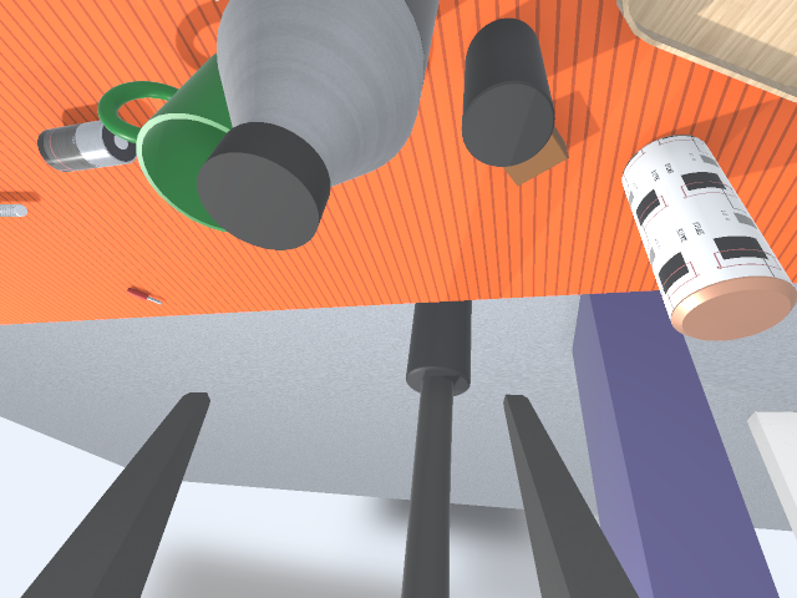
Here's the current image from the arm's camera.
So is the cylinder near column 506, row 95 left of the fingers, or right of them? Tell me briefly.
Right!

From the jaws, how far left or right is the can near column 704, row 243? Tell me briefly.
It comes to 17.2 cm right.

How far apart are the jaw tips and the battery near column 84, row 147? Tell me briefly.
32.6 cm in a straight line.

